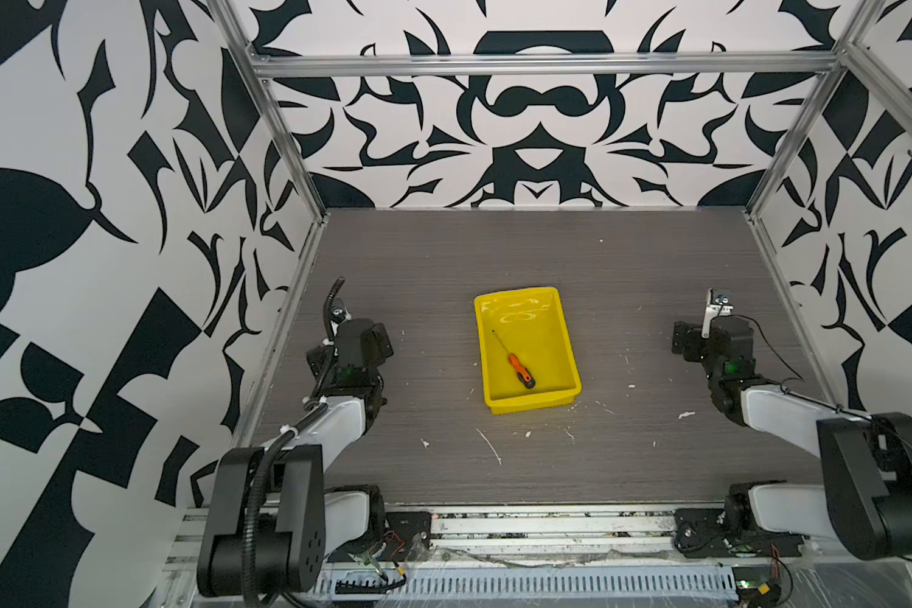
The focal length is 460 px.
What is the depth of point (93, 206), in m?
0.61
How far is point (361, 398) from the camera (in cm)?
64.4
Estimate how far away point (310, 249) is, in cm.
122.0
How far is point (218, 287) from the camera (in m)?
0.88
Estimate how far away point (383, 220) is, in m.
1.28
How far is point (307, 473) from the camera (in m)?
0.45
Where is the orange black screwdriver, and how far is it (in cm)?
(523, 376), 91.0 cm
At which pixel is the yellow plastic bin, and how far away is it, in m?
(529, 361), 0.946 m
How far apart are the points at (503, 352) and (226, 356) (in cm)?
54.4
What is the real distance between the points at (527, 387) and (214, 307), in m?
0.61
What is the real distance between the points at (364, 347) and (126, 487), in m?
0.38
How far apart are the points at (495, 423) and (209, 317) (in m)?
0.57
